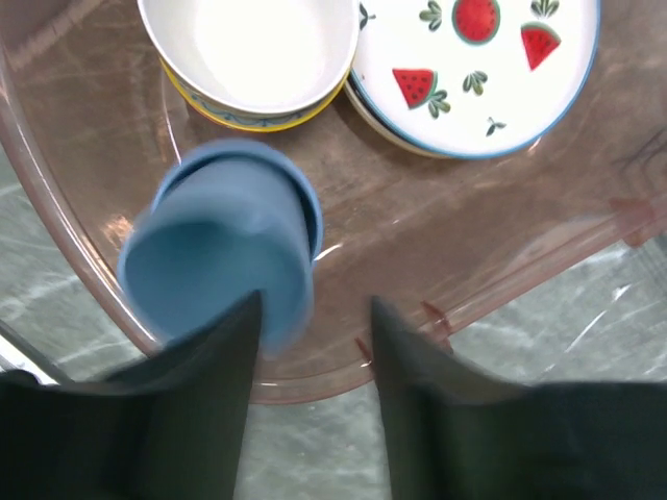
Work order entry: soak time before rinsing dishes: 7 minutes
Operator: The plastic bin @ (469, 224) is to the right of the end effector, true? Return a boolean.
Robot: True
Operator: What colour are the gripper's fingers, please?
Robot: Black
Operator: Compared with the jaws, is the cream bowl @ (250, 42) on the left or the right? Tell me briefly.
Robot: Left, judging by the image.
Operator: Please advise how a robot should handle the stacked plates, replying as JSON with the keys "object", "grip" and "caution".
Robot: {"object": "stacked plates", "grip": "hold gently but securely by the rim", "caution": "lift slowly and keep level, as they may chip or slide apart"}
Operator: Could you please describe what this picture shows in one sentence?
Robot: A dark two-fingered gripper is above a translucent brownish plastic container holding stacked bowls, patterned plates and blue cup-like items, on a grey marbled surface.
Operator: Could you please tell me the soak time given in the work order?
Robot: The soak time given is 7 minutes.
